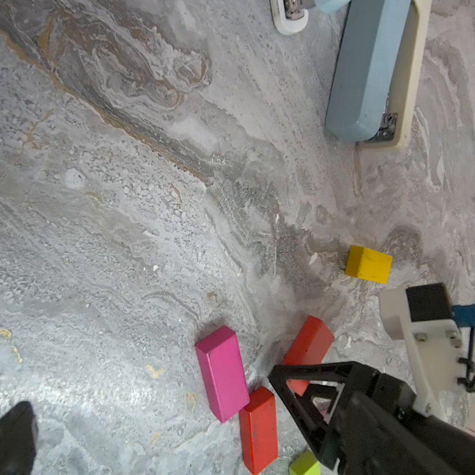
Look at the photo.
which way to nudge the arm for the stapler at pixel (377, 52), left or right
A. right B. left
A
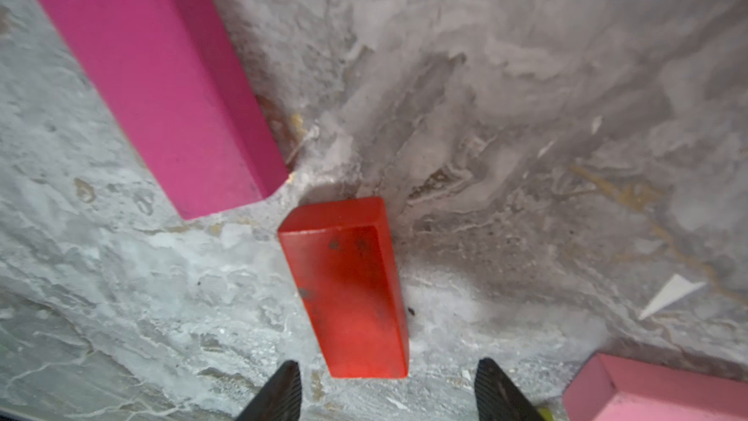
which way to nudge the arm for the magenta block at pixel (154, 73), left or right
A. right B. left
B
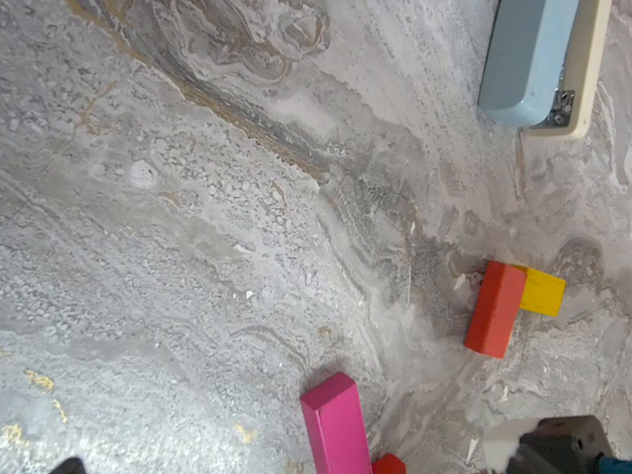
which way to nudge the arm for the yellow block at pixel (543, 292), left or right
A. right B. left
A
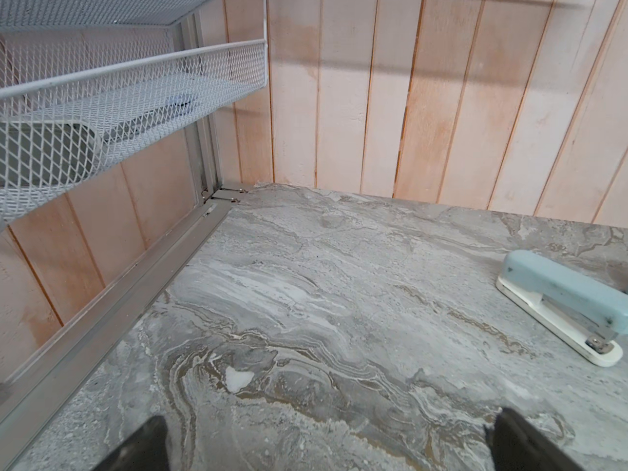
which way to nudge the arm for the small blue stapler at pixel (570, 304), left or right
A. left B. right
B
